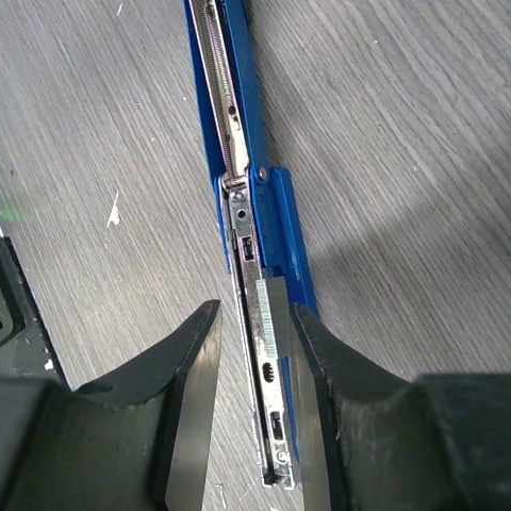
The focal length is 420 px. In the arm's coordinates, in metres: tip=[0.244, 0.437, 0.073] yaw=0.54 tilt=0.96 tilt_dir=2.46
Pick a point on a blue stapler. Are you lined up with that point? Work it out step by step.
Blue stapler: at (266, 256)
Spot straight below the gripper: (307, 297)
Gap right in the picture ≈ -0.009 m
Gap up in the picture ≈ 0.020 m
Picture right, in the arm's axes = (cos(yaw), sin(yaw)) = (cos(0.54), sin(0.54)) = (0.858, 0.514)
Picture up, in the arm's axes = (-sin(yaw), cos(yaw)) = (-0.514, 0.858)
Move = gap right · picture right + gap up · picture up = -0.009 · (0.858, 0.514) + 0.020 · (-0.514, 0.858) = (-0.018, 0.013) m
Goal = tip + move = (0.244, 0.437) + (-0.018, 0.013) = (0.226, 0.450) m
Distance to move = √((-0.018)² + 0.013²) = 0.022 m
Lined up (within 0.02 m)? 0.022 ≥ 0.02, so no
